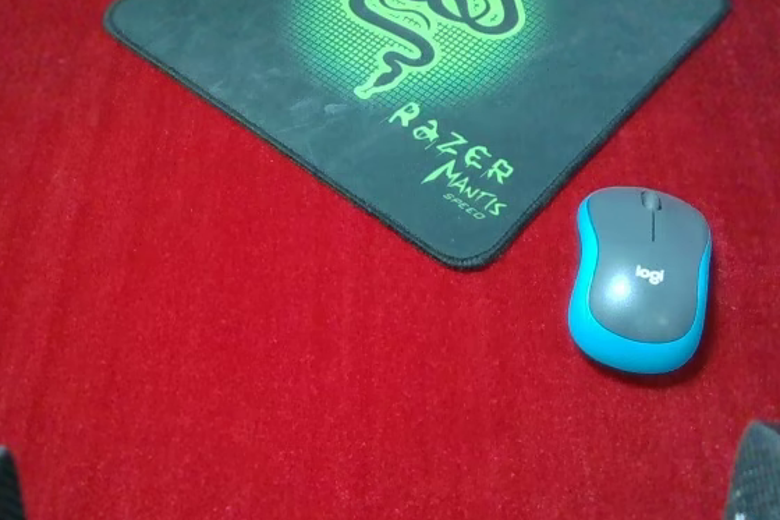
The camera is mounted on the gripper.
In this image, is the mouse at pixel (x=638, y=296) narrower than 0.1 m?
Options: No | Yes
Yes
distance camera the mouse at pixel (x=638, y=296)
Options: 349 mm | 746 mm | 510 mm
349 mm
